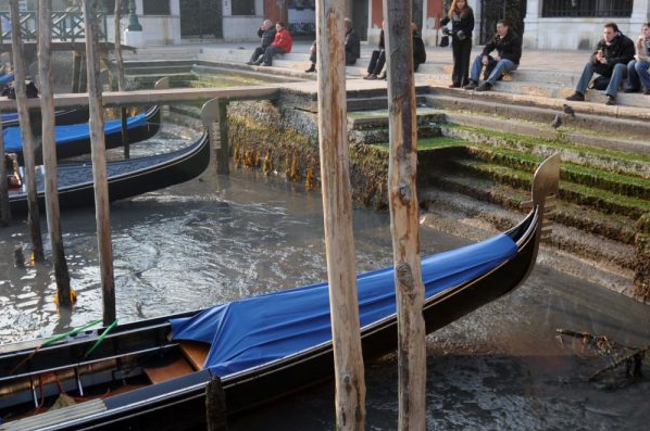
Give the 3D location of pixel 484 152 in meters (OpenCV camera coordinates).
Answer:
(1.47, -0.58, 7.44)

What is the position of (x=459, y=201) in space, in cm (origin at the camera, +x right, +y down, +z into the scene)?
(120, -13, 723)

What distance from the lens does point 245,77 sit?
13.1 m

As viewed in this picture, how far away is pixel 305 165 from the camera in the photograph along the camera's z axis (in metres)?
9.45

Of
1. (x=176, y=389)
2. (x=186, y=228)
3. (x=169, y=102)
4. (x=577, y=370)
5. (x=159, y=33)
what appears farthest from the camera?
(x=159, y=33)

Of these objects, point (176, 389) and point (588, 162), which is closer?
point (176, 389)

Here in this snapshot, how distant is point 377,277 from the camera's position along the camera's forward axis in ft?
14.8

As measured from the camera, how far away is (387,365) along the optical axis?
473cm

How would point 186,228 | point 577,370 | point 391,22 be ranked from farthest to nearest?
point 186,228 > point 577,370 > point 391,22

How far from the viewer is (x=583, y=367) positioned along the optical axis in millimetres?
4642

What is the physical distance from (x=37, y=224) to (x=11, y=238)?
3.47 feet

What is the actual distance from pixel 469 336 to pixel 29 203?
3.66 metres

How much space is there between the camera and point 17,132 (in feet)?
34.5

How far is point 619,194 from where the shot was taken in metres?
6.05

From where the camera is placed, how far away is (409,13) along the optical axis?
2.36m

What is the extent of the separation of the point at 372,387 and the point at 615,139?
3.51 m

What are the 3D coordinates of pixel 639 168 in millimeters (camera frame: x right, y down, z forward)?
(2421, -360, 6216)

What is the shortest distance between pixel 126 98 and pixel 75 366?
18.4ft

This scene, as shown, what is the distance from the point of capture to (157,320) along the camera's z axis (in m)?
4.42

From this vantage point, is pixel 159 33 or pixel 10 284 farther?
pixel 159 33

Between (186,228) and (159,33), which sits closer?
(186,228)

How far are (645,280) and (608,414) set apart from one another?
1.43 m

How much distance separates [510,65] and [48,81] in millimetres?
5055
